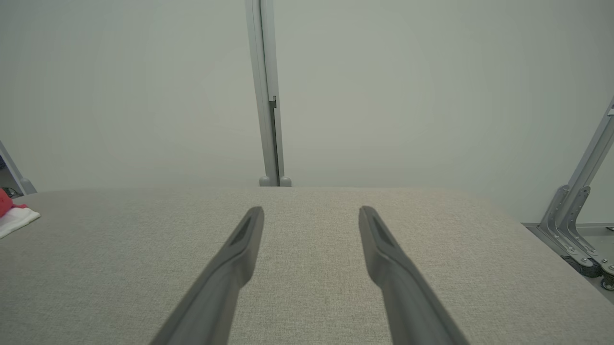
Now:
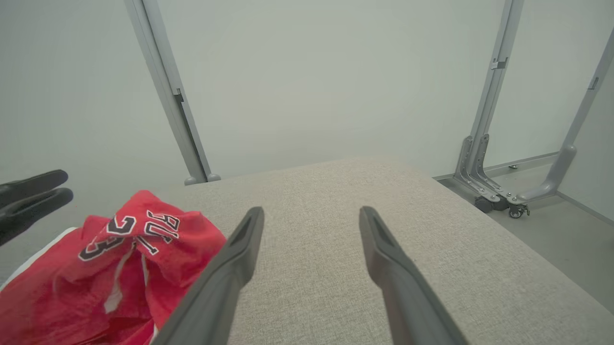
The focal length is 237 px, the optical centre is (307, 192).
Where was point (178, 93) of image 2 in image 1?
[273, 100]
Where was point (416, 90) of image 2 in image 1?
[513, 127]
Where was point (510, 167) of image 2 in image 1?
[608, 229]
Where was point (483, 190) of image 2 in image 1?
[572, 249]
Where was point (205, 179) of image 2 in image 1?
[277, 181]
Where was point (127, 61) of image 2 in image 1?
[237, 66]
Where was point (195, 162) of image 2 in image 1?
[272, 163]
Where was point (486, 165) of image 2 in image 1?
[580, 221]
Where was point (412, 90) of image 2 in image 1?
[508, 126]
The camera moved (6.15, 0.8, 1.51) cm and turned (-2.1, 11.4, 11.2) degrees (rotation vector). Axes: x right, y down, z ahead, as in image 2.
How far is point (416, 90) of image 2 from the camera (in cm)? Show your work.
Same point in image 1: (513, 127)
Lens distortion: too large to triangulate
Depth: about 76.5 cm
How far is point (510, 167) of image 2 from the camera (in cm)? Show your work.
Same point in image 1: (608, 229)
Lens distortion: too large to triangulate
Depth: about 100.1 cm
